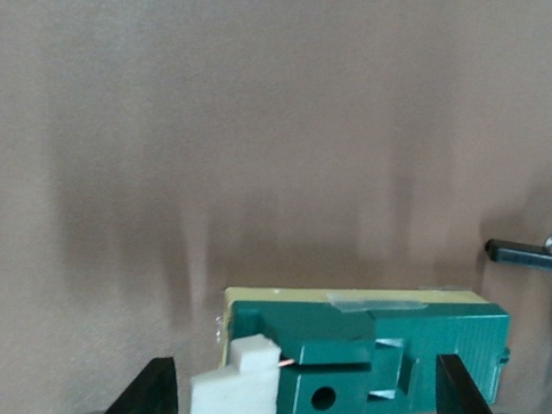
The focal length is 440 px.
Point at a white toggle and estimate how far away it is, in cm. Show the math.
Location: (234, 412)
Edge pixels: (192, 390), (276, 401)
Apparent span = sqrt((276 - 192)^2 + (401 - 390)^2) = 85 px
Physical span ≈ 2.6 cm
Distance from the camera = focal length * physical span / apparent span = 440 * 2.6 / 85 = 13.5 cm
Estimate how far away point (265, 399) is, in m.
0.14
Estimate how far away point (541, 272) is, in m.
0.23
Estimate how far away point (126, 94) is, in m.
0.16
